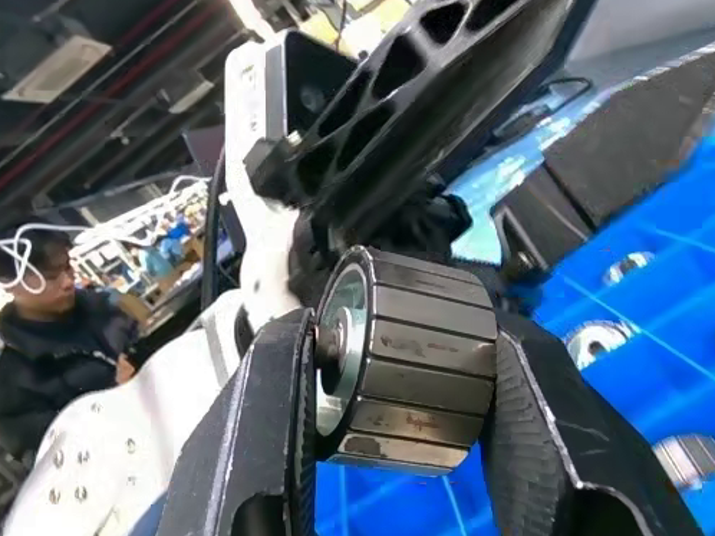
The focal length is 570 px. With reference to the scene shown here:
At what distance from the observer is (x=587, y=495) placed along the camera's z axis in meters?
0.060

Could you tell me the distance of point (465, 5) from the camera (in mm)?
83

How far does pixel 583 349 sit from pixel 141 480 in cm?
19.5

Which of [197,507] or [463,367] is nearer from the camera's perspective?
[197,507]

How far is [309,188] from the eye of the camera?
0.120 m

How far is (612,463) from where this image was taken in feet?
0.205

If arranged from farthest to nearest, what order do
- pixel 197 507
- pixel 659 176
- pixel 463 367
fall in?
1. pixel 659 176
2. pixel 463 367
3. pixel 197 507

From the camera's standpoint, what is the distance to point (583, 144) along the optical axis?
13.5 centimetres

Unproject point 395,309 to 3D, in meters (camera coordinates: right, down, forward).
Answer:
(0.006, 0.006, 0.084)

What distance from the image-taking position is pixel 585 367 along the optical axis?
251 millimetres

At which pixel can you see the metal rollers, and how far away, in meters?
(405, 357), 0.081 meters

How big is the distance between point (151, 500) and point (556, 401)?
0.490 feet

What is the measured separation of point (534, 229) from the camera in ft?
0.481

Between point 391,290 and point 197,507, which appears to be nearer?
point 197,507

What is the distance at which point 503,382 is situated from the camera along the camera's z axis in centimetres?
8.1

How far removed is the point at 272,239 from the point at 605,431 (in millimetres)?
80

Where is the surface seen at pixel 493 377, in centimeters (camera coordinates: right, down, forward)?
(2.0, 1.6, 8.3)

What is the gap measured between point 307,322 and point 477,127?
0.135 ft
